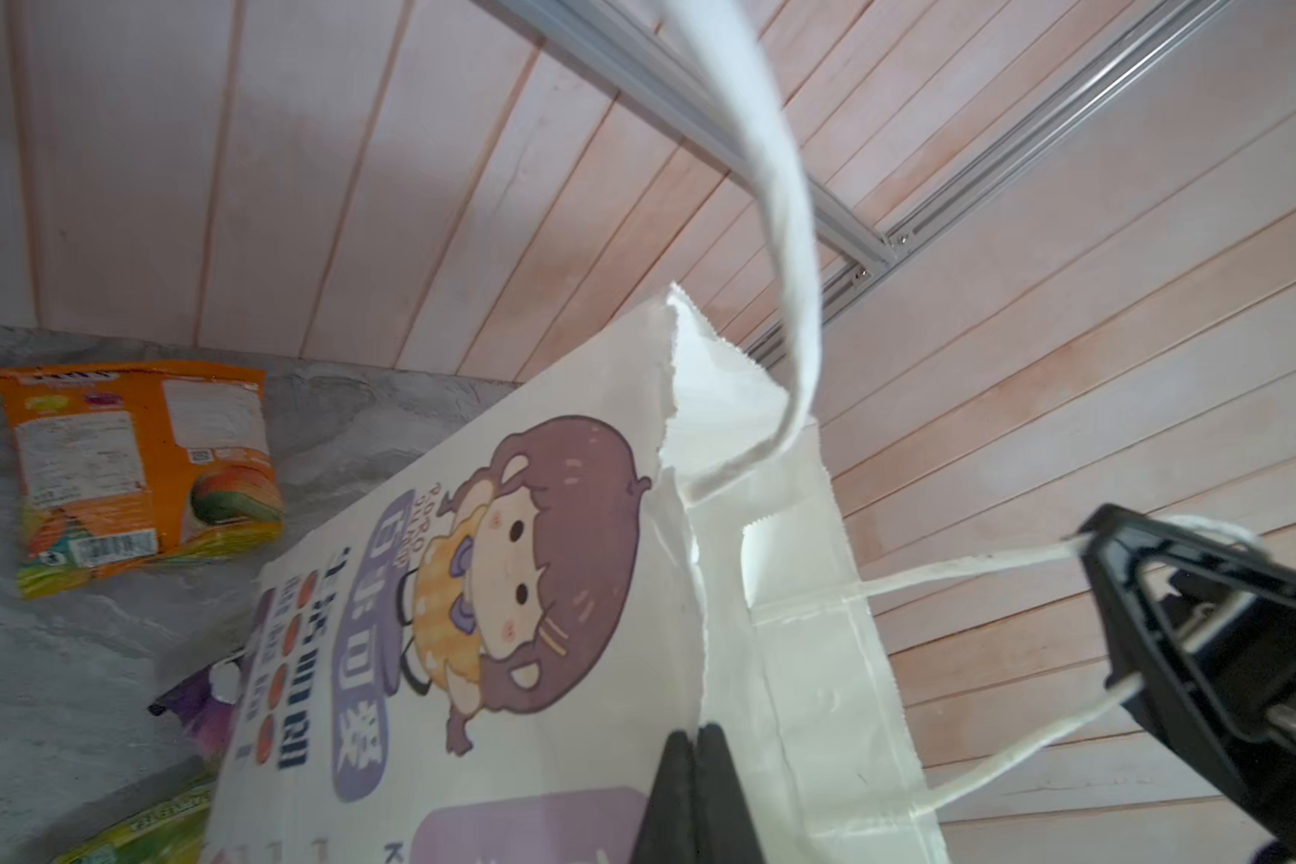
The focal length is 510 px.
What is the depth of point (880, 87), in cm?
45.7
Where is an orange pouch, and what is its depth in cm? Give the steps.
Location: (148, 479)
Edges: (127, 363), (152, 562)
Span in pixels = √((152 - 127)² + (562 - 363)²) = 201 px
Real span ≈ 13.7 cm
Distance = focal length · real span / span in pixels = 510 · 13.7 / 201 = 34.8 cm
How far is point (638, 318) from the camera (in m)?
0.130
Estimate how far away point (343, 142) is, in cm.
33.0
